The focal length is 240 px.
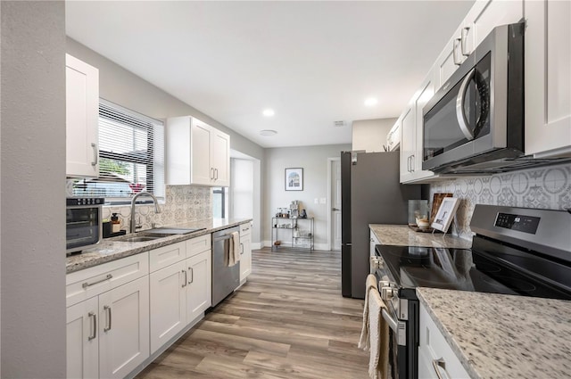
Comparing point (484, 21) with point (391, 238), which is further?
point (391, 238)

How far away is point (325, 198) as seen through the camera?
5449 mm

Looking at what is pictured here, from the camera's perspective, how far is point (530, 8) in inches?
28.3

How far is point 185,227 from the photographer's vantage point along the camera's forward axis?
8.61ft

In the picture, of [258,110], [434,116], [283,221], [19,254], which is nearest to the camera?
[19,254]

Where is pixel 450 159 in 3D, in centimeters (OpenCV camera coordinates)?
(76, -14, 111)

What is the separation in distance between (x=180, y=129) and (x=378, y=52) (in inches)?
82.5

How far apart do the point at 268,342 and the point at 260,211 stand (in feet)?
12.0

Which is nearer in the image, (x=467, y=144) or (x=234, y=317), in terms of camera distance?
(x=467, y=144)

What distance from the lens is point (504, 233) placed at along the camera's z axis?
44.6 inches

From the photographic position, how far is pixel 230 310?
2.59 metres

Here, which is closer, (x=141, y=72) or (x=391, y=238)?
(x=391, y=238)

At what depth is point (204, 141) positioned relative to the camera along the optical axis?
9.44ft

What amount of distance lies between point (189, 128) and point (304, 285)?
2.48m

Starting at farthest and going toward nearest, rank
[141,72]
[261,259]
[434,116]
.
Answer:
[261,259], [141,72], [434,116]

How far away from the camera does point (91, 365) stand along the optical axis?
4.29ft

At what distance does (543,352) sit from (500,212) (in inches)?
36.4

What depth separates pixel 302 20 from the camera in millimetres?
1591

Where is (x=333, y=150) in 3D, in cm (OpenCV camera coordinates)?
(108, -89, 544)

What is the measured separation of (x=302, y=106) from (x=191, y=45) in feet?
5.23

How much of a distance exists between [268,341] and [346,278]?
1277 mm

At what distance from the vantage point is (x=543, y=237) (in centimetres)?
91

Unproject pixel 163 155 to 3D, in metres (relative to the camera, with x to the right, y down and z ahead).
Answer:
(-1.38, -0.39, 2.73)
